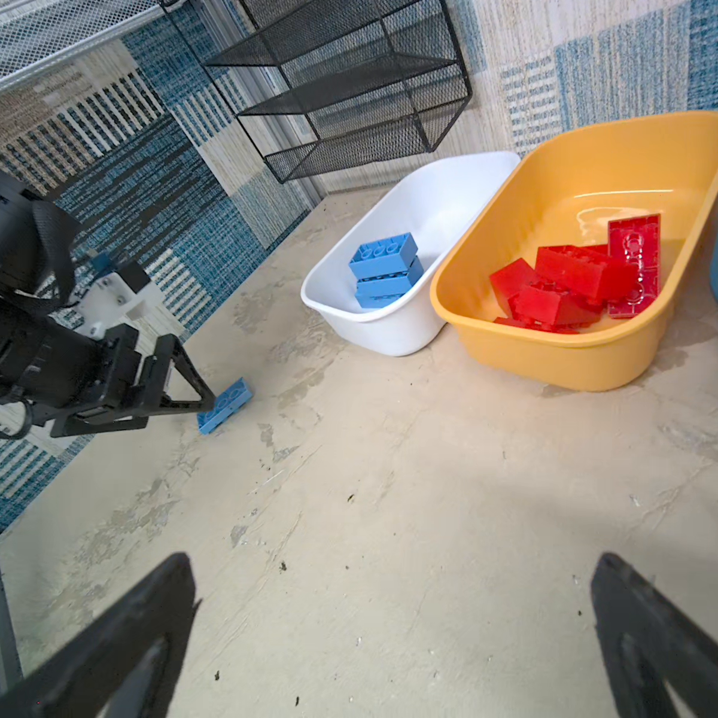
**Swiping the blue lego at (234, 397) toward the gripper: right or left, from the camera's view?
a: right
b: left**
a

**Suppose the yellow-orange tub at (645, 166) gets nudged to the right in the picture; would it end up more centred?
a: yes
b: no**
b

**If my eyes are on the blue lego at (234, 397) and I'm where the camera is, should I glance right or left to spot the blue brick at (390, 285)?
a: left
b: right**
b

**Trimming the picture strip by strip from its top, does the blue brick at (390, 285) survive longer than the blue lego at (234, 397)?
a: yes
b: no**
b

